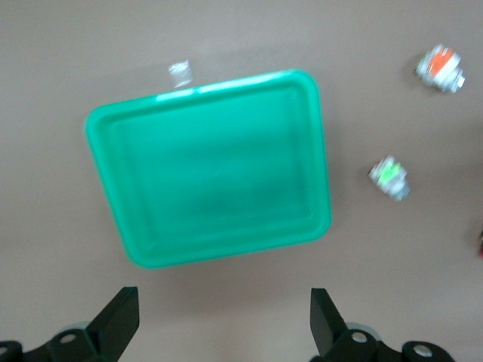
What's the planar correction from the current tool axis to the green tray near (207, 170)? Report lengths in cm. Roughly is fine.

Move the gripper 5 cm left and 6 cm up.

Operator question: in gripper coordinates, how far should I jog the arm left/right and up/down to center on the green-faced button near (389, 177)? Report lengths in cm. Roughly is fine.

Go 24 cm right and 5 cm up.

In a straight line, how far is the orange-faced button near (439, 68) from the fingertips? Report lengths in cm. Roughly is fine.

I estimate 44 cm.

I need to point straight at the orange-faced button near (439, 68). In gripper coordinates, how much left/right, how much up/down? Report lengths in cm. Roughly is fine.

Go 29 cm right and 20 cm up.

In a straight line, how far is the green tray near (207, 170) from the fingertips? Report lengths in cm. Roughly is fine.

I estimate 32 cm.

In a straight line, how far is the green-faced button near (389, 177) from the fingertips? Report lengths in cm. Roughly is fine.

I estimate 39 cm.

